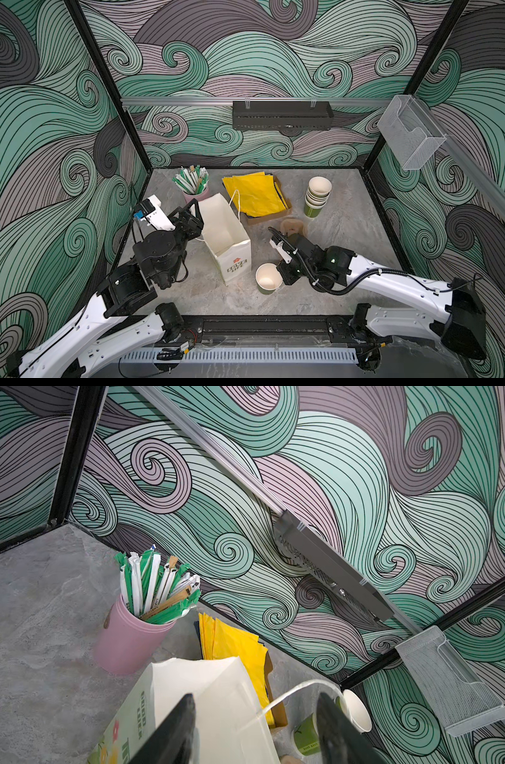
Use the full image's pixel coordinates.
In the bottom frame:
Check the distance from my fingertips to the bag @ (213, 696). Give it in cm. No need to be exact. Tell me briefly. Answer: The bag @ (213, 696) is located 19 cm from the end effector's fingertips.
